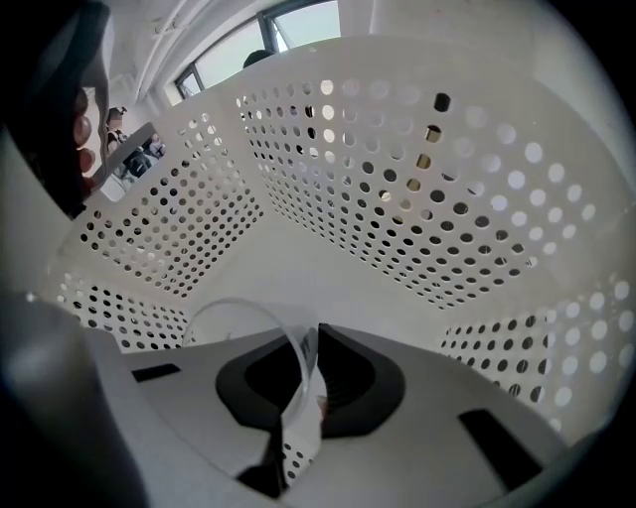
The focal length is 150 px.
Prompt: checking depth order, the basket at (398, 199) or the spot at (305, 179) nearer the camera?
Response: basket at (398, 199)

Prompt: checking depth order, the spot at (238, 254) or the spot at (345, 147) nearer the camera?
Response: spot at (345, 147)

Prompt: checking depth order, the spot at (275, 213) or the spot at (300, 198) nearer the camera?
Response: spot at (300, 198)

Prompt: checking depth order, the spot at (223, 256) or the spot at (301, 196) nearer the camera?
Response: spot at (301, 196)

